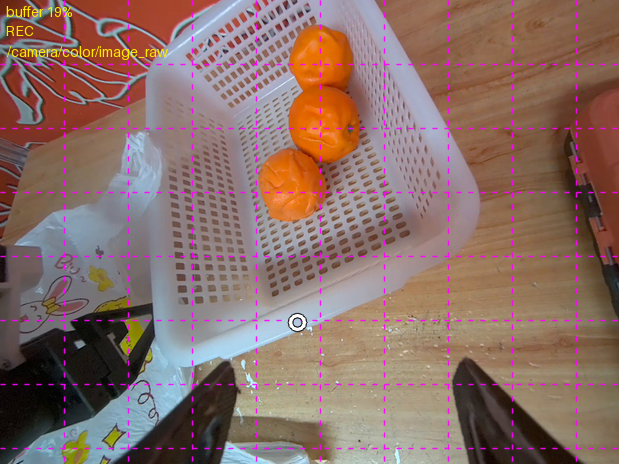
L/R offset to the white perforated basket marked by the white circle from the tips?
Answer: left: 3 centimetres
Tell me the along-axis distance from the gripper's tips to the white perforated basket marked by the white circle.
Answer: about 7 centimetres
